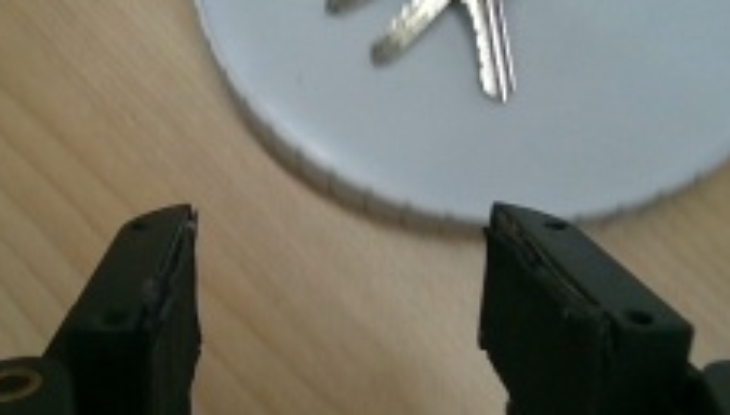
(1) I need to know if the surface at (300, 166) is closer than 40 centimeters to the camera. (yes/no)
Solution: yes
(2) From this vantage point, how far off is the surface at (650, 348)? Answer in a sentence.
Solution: It's about 7.3 centimeters away.
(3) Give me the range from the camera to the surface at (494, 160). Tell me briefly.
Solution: 17.9 centimeters.
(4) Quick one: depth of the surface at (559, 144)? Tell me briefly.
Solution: Estimated at 18.0 centimeters.
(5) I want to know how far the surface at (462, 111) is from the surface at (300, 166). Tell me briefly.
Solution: Straight line: 4.4 centimeters.
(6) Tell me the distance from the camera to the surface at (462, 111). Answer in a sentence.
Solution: The camera is 18.3 centimeters from the surface at (462, 111).
